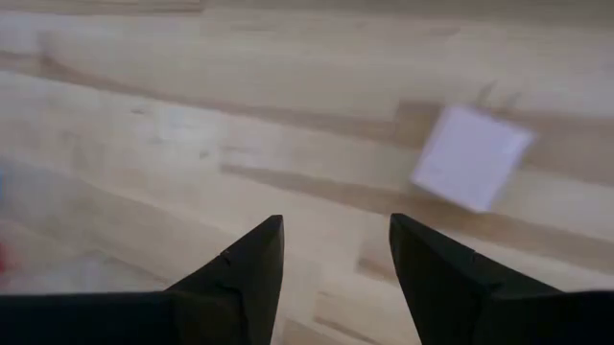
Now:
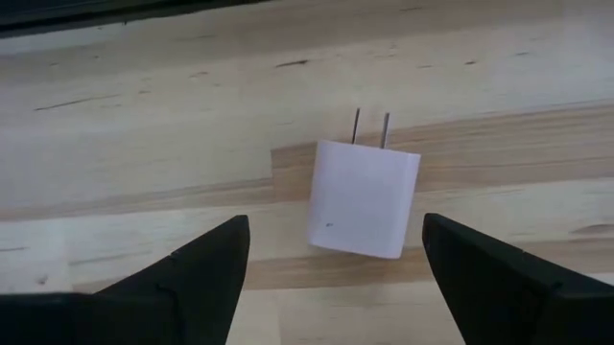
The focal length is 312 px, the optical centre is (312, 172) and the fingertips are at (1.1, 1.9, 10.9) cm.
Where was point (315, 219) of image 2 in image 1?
[422, 166]
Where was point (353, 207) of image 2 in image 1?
[460, 163]
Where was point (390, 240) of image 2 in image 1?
[482, 197]
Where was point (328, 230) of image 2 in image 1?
[431, 176]
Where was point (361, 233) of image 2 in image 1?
[458, 185]
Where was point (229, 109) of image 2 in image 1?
[376, 59]
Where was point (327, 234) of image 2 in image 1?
[429, 179]
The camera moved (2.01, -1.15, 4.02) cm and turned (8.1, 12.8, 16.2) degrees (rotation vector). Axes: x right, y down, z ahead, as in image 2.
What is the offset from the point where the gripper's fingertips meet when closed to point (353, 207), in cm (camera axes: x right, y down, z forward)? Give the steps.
Match in image 1: (460, 163)
Lens distortion: small
With the camera's turn undone = (460, 163) rotated by (-8.1, -12.8, -16.2) degrees = (381, 177)
Shift in y = 177 − 207 = -30 px
Pixels from centre = 177 − 172 = 5 px
Depth = (focal length × move down − pixels from centre × move ahead) ÷ shift = (312 × (-1.15) − 5 × 4.02) ÷ (-30) = (-358.8 − 20.1) ÷ (-30) = -378.9 ÷ (-30) = 12.6 cm
Right of the camera = (x − centre x) × depth ÷ focal length = (353 − 312) × 12.6 ÷ 312 = 1.7 cm
Down from the camera = (y − centre y) × depth ÷ focal length = (207 − 172) × 12.6 ÷ 312 = 1.4 cm
From the fingertips = (right, down, depth) − fingertips = (1.7, 1.4, 12.6) − (1.1, 1.9, 10.9) = (0.6, -0.5, 1.7) cm
Between the fingers? no
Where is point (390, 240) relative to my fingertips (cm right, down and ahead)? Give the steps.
Match in image 1: (482, 197)
Lens distortion: small
With the camera's turn undone = (482, 197) rotated by (-8.1, -12.8, -16.2) degrees = (408, 202)
Shift in y = 202 − 240 = -38 px
Pixels from centre = 202 − 172 = 30 px
Depth = (focal length × move down − pixels from centre × move ahead) ÷ shift = (312 × (-1.15) − 30 × 4.02) ÷ (-38) = (-358.8 − 120.6) ÷ (-38) = -479.4 ÷ (-38) = 12.6 cm
Right of the camera = (x − centre x) × depth ÷ focal length = (390 − 312) × 12.6 ÷ 312 = 3.1 cm
Down from the camera = (y − centre y) × depth ÷ focal length = (240 − 172) × 12.6 ÷ 312 = 2.7 cm
From the fingertips = (right, down, depth) − fingertips = (3.1, 2.7, 12.6) − (1.1, 1.9, 10.9) = (2.0, 0.8, 1.7) cm
Between the fingers? maybe
